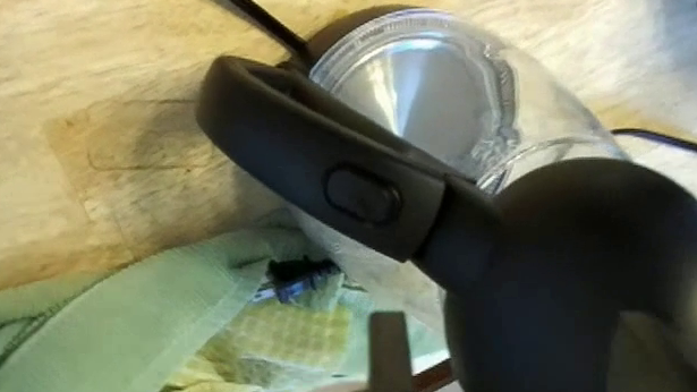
Is distance camera to the spot at pixel [18, 308] smaller than 300 millimeters? Reply YES or NO.
NO
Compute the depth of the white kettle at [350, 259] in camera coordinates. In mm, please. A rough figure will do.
I don't see a white kettle.
Is there a kettle in view? Reply YES or NO.
YES
